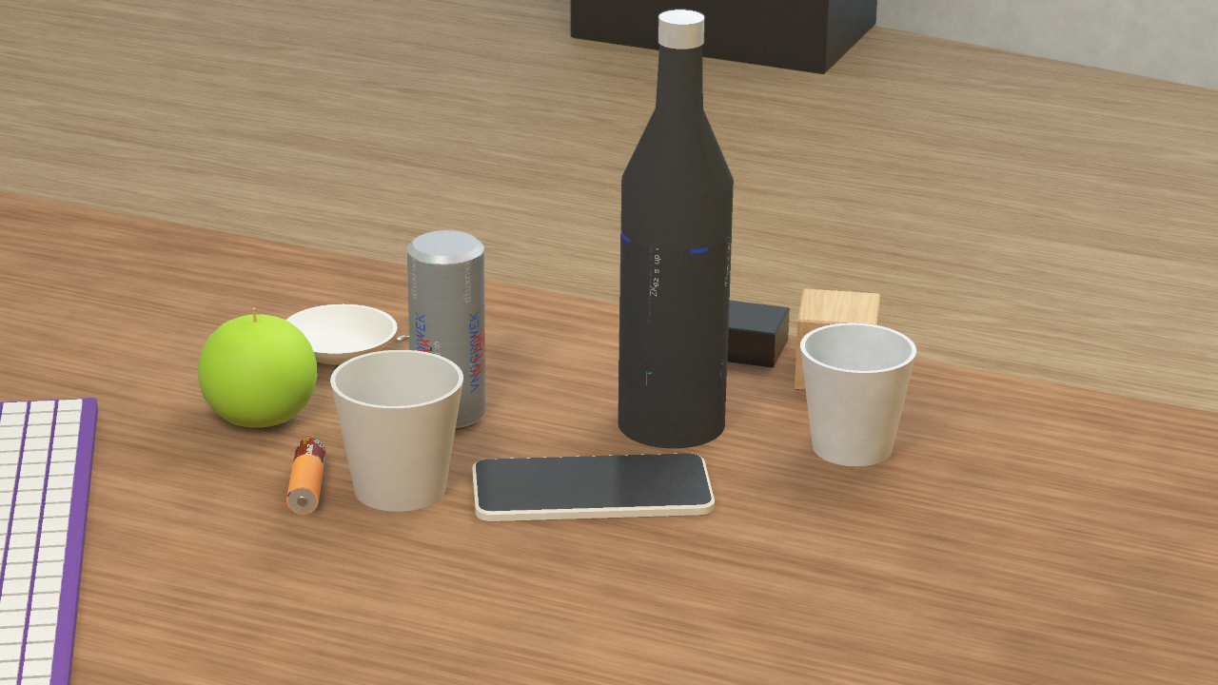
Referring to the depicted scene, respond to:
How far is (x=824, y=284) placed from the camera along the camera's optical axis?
3817mm

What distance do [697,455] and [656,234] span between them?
158mm

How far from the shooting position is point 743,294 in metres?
3.783

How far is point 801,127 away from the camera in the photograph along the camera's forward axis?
4.413m

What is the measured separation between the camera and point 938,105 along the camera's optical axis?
4524 mm

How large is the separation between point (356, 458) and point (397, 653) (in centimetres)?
18.7

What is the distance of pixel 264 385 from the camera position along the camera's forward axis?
1.769 metres

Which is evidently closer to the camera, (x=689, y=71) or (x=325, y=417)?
(x=689, y=71)

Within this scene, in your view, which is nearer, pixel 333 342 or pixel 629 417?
pixel 629 417

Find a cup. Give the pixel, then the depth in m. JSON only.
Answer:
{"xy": [398, 438], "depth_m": 1.672}

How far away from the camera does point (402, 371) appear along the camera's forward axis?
5.703 ft

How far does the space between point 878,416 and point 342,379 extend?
14.32 inches

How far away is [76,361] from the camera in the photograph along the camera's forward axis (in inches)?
75.04

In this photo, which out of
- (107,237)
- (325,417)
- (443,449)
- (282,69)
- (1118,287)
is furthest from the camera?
(282,69)

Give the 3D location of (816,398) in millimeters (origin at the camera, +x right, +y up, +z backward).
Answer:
(142, -38, -1756)

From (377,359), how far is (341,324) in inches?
8.75

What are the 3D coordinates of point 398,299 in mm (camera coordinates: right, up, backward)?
(-165, 34, -2013)

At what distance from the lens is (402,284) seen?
2037 mm

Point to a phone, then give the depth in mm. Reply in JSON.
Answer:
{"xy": [592, 487], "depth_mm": 1722}
